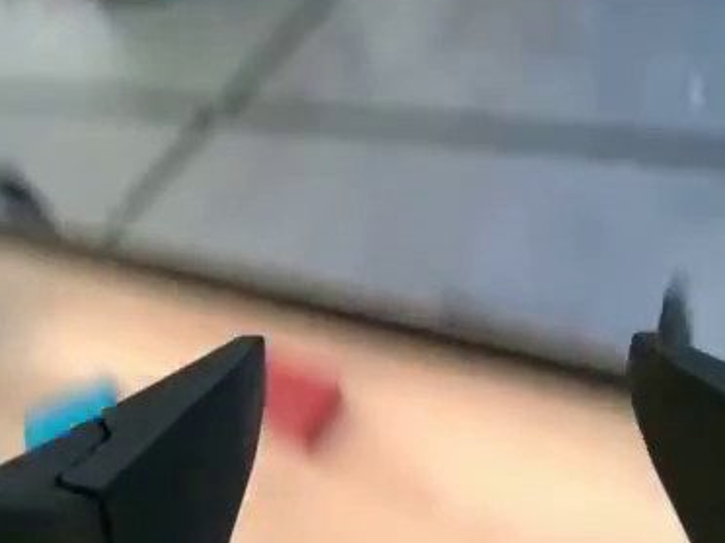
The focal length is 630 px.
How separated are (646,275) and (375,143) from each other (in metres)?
0.941

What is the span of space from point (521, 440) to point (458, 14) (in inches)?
91.87

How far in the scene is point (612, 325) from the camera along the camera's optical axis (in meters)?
1.362

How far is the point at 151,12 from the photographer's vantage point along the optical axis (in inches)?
122.37

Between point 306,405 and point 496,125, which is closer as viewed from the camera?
point 306,405

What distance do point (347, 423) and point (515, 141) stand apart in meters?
1.593

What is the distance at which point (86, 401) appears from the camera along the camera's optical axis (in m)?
0.452

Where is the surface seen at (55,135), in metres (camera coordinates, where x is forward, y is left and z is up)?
(2.533, 1.206, 0.540)

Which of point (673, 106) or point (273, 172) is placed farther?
point (273, 172)

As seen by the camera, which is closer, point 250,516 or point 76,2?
point 250,516

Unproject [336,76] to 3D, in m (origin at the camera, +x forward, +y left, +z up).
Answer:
(2.318, 0.093, 0.719)

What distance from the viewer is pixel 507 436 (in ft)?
1.225

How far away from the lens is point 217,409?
0.086 metres

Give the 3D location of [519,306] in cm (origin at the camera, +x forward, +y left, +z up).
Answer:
(145.5, -36.6, -8.1)

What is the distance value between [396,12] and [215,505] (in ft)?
8.807

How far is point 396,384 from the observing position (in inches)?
16.39

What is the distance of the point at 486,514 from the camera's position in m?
0.348

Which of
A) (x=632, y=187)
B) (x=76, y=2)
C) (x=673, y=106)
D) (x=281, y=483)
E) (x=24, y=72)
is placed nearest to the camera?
(x=281, y=483)

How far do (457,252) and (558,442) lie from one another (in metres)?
1.271

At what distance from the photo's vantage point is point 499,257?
5.147ft

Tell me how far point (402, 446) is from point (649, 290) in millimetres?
1190

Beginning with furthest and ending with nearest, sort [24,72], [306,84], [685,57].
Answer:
[24,72]
[306,84]
[685,57]

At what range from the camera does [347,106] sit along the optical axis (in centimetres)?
217.5
